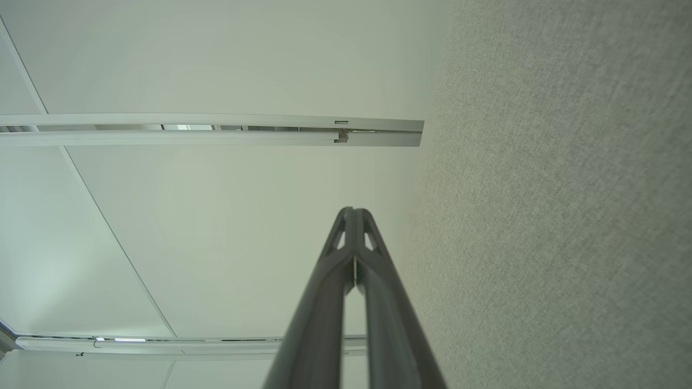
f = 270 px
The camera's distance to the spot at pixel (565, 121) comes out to fifteen centimetres.
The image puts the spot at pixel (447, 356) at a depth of thirty centimetres.
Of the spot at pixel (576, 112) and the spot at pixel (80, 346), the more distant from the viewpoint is the spot at pixel (80, 346).
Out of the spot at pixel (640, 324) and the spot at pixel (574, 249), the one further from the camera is the spot at pixel (574, 249).
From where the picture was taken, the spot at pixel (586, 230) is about fourteen centimetres away.
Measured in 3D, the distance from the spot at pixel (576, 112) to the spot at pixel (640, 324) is eleven centimetres.
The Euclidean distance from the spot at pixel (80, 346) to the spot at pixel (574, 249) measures one hundred sixty centimetres.
